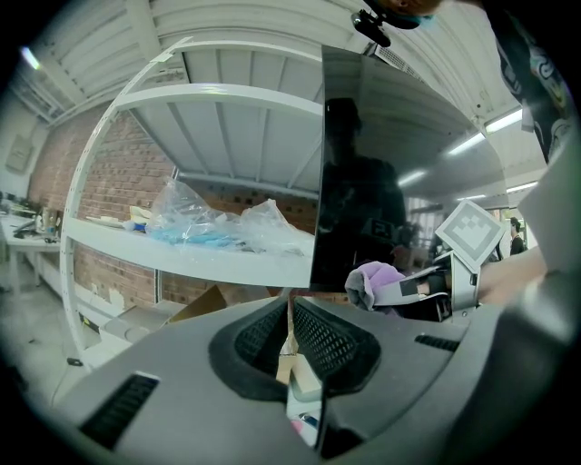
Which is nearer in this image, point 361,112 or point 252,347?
point 252,347

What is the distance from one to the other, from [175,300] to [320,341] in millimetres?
1116

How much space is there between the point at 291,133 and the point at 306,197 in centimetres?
61.3

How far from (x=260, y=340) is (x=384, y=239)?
0.760ft

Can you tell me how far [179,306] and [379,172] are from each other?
3.555 ft

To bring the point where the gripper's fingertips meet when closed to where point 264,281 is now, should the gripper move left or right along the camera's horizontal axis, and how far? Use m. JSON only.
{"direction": "left", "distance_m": 0.053}

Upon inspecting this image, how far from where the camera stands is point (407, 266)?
20.4cm

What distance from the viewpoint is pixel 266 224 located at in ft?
1.295

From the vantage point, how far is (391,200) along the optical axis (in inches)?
8.50

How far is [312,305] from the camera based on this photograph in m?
0.088

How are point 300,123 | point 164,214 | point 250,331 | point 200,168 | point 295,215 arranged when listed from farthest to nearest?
point 295,215 > point 200,168 > point 300,123 > point 164,214 > point 250,331

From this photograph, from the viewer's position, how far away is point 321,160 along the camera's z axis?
0.214 metres

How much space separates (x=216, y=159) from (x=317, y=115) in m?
0.571

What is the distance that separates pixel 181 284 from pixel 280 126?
1069mm

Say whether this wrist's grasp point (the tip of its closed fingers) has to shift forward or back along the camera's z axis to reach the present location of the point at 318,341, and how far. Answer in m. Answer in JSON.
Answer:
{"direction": "back", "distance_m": 0.036}

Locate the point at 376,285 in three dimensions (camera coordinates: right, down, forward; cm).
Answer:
(11.6, 7.6, 16.1)

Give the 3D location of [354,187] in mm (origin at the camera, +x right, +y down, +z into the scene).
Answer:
(108, -72, 214)

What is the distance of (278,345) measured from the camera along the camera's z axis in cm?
8.9

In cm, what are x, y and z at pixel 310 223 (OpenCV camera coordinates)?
(14.5, -4.6, 100.8)

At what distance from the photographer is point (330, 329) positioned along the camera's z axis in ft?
0.215

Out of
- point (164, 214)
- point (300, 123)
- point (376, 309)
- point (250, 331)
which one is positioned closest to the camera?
point (250, 331)

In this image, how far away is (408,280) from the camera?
0.123 metres

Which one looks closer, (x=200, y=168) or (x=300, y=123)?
(x=300, y=123)

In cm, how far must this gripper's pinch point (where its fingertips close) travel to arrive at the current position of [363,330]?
6.3

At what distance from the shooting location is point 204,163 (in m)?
0.671

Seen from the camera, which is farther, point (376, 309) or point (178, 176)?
point (178, 176)

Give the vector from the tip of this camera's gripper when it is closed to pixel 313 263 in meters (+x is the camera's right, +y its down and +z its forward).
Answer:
(0.028, 0.000, 0.100)
